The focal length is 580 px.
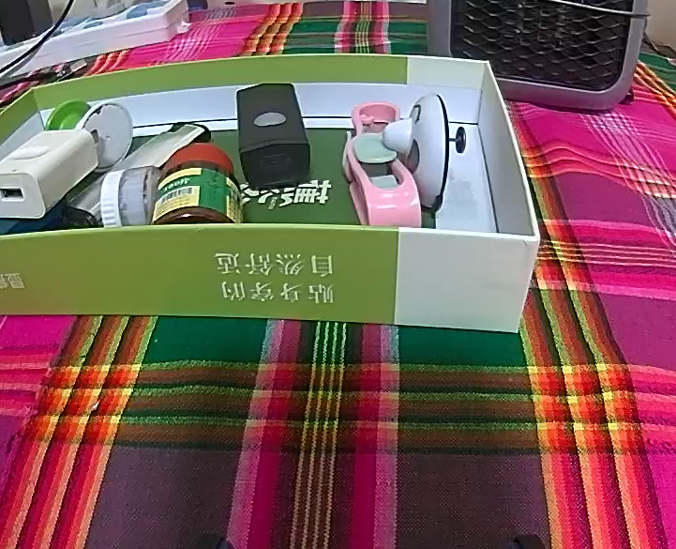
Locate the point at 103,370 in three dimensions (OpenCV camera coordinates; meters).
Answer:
(-0.071, 0.026, 0.163)

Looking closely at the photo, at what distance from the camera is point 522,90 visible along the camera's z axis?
0.967 ft

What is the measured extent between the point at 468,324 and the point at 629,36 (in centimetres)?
21.0

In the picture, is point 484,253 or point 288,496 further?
point 484,253

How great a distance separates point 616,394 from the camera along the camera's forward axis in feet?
0.48

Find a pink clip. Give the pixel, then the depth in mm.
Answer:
[383,178], 197 mm

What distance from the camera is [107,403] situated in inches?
6.04

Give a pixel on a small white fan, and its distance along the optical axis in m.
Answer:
[430, 136], 0.189 m

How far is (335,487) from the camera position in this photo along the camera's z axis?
0.13 metres

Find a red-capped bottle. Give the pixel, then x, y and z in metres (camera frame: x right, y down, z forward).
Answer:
[196, 188], at (-0.043, -0.028, 0.174)

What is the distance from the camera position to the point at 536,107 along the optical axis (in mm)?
301

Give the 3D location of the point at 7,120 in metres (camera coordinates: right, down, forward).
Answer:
(-0.171, -0.090, 0.263)

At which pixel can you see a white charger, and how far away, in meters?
(32, 178), 0.193 meters

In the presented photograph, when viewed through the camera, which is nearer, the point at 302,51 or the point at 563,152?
the point at 563,152

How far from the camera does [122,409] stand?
15.1 centimetres

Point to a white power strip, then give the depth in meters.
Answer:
[60,42], 0.438 meters

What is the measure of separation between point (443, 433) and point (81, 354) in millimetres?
113

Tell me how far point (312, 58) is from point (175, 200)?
0.424 ft

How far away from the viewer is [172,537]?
0.12m

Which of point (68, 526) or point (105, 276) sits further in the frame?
point (105, 276)

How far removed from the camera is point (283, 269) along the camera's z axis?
16.1cm

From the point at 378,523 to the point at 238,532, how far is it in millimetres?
33

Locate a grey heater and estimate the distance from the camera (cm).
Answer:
(538,0), 26.2 cm
